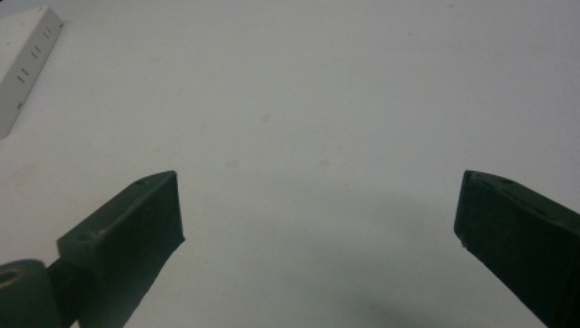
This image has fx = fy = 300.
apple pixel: not in this picture
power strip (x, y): column 23, row 64
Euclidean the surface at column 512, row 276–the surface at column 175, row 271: 146 mm
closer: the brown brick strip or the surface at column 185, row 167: brown brick strip not visible
